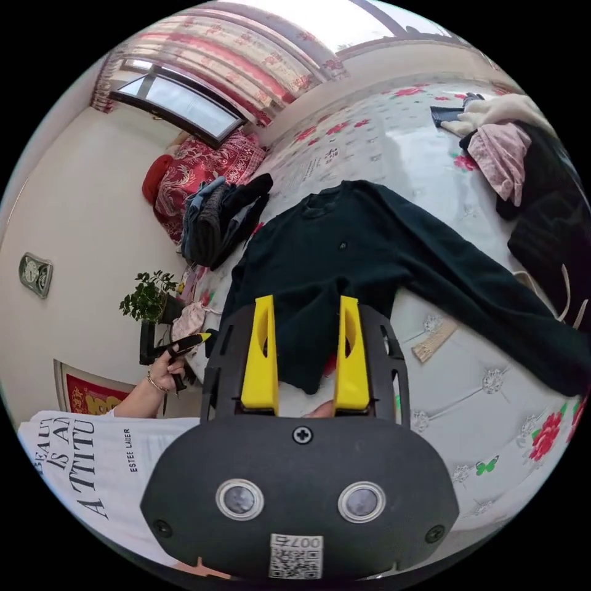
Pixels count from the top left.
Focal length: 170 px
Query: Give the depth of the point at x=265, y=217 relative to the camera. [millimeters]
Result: The camera is 901 mm from the point at x=265, y=217.
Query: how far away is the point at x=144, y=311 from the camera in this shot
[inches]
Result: It's roughly 43.4 in from the lens.
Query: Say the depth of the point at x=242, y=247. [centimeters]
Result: The point at x=242, y=247 sits about 94.1 cm away.
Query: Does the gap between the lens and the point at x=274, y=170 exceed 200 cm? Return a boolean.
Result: False
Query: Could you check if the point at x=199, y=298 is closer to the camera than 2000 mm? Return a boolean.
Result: True
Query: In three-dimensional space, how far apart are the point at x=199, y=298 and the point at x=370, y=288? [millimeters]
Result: Roughly 1231 mm.
